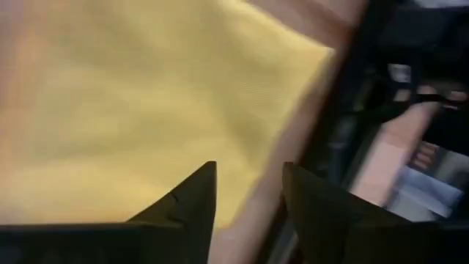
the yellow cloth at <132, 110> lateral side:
Left.
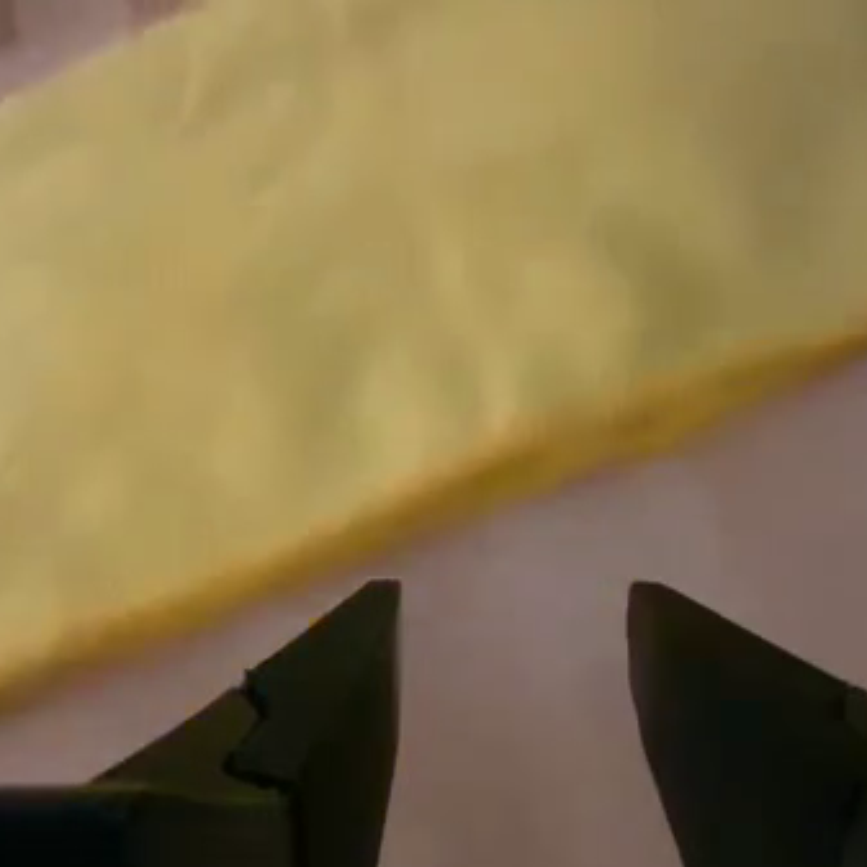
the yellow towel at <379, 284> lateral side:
Left.
